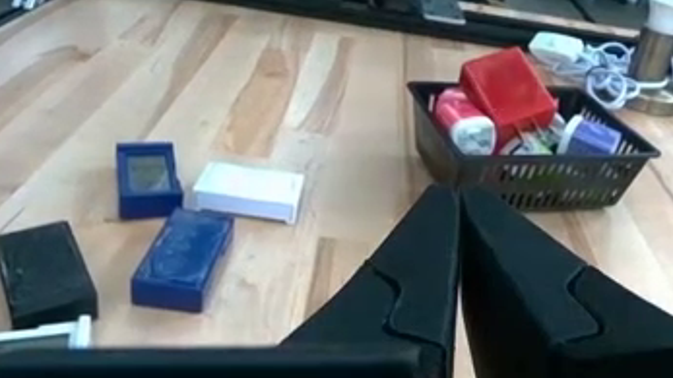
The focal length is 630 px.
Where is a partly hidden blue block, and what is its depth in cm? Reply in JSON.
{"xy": [177, 268], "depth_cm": 30.8}
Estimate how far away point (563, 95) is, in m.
0.52
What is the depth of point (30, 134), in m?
0.42
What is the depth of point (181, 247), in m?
0.32
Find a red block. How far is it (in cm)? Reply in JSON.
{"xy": [501, 84], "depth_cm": 42.7}
